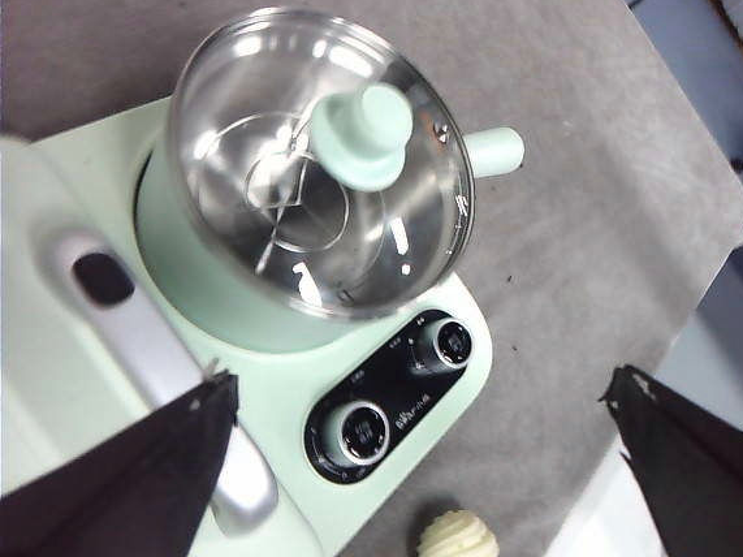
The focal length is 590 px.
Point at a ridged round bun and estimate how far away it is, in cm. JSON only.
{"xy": [458, 534], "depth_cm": 38.2}
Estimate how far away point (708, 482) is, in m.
0.087
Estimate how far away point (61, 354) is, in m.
0.244
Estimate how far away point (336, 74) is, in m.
0.322
